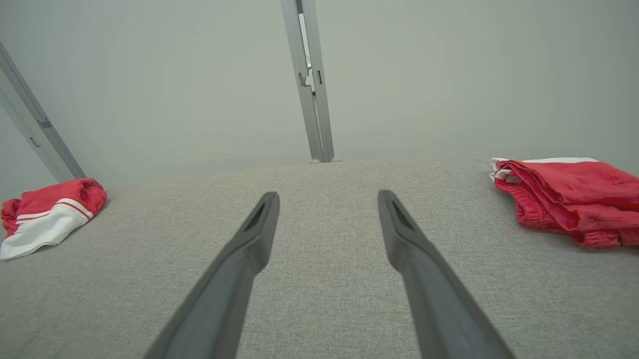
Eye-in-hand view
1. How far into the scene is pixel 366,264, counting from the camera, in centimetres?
24.9 cm
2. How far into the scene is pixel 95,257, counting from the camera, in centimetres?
32.4 cm
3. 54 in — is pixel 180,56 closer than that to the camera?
yes
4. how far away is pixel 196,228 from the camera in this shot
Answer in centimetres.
34.1 cm
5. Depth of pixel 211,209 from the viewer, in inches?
14.9 in
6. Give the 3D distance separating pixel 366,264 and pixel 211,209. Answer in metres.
0.252 m
